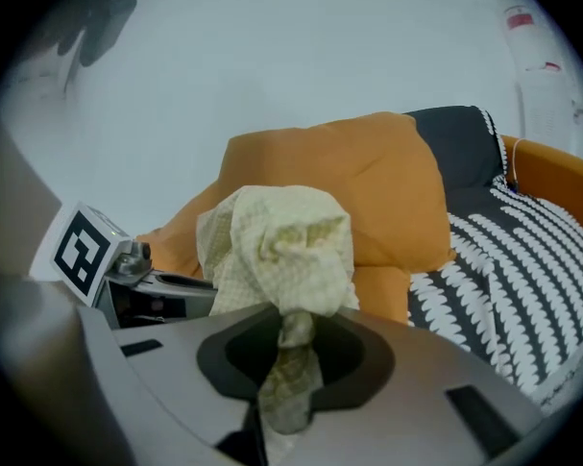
<question>Does the camera see the spot at pixel (x=339, y=100) from a shorter distance than the spot at pixel (x=331, y=155)?</question>
<answer>no</answer>
<question>Estimate the distance between the camera and the spot at pixel (x=303, y=170). In m, please.</question>
<answer>0.23</answer>
<question>Looking at this photo, what's the depth of the spot at pixel (x=376, y=152) (m)?</question>
<answer>0.20</answer>
<question>The spot at pixel (x=310, y=180) or the spot at pixel (x=371, y=229), farther from camera?</question>
<answer>spot at pixel (x=310, y=180)</answer>
<question>The spot at pixel (x=403, y=263) — depth (m)?</question>
<answer>0.18</answer>
